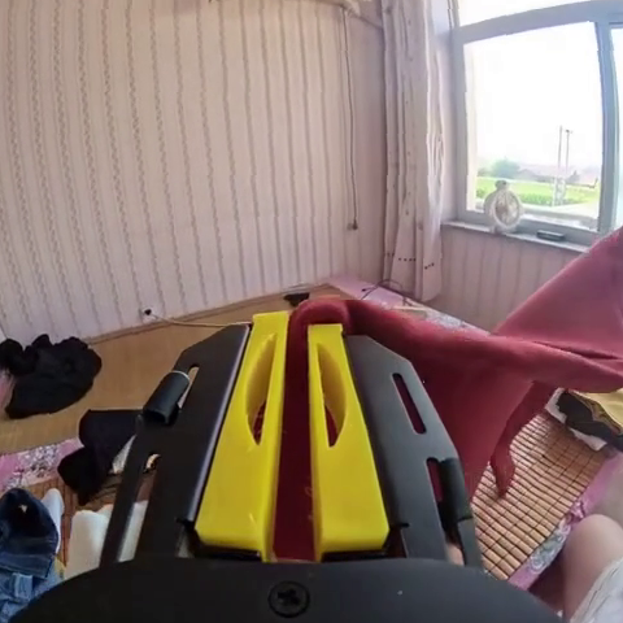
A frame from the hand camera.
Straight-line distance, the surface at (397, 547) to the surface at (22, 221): 1.99 m.
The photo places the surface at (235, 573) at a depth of 0.05 m.
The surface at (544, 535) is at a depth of 0.64 m.
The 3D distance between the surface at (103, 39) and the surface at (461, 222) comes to 2.27 m.
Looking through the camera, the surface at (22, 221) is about 1.39 m away.
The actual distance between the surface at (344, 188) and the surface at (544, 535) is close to 2.07 m.
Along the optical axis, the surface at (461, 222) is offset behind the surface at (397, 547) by 2.12 m.
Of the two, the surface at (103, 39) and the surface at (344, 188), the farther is the surface at (344, 188).
